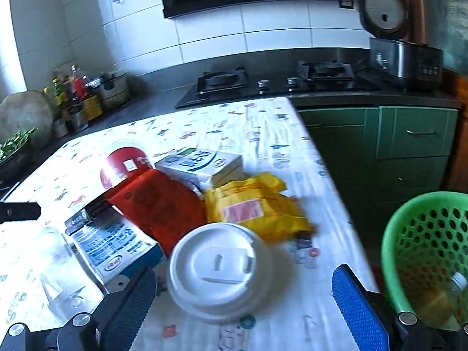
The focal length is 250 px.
- Find a bottle. Give the pixel, then the depth in centimeters. (Use absent if it's out of view.)
- (445, 295), 27.1 centimeters
- At which pixel can you see the gas hob, and how far away, in centimeters? (Use absent if it's out of view.)
- (276, 82), 94.1 centimeters
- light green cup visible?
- No
